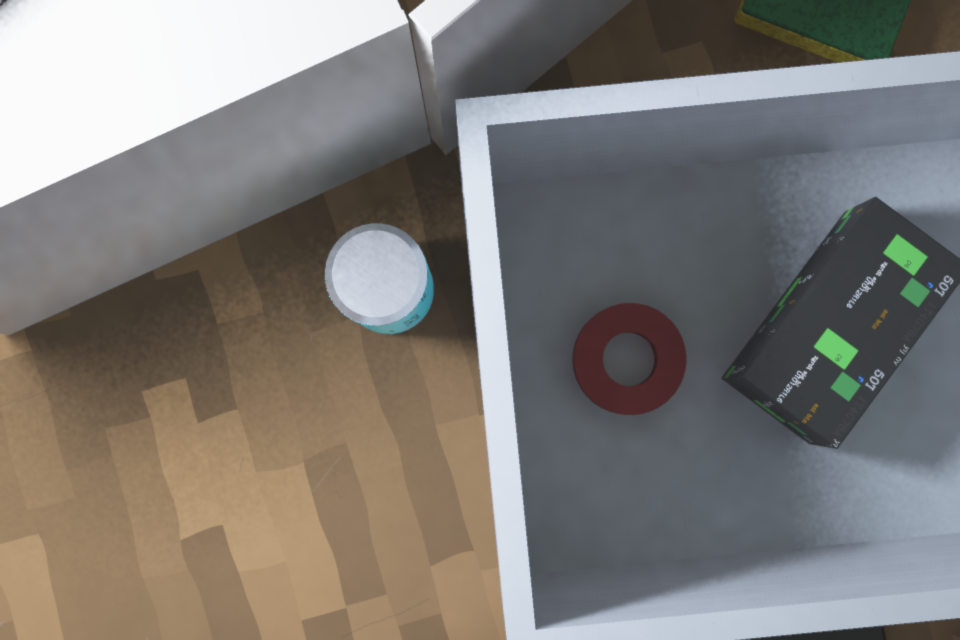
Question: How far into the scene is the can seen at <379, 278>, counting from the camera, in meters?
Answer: Approximately 0.828 m.

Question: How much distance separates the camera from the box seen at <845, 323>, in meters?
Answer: Approximately 0.882 m.

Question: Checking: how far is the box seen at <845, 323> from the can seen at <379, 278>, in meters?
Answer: Approximately 0.259 m.

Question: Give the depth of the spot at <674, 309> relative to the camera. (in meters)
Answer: Approximately 0.959 m.

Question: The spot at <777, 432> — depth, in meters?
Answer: Approximately 0.956 m.

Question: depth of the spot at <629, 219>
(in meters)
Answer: Approximately 0.962 m.

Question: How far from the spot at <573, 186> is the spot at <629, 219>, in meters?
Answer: Approximately 0.039 m.

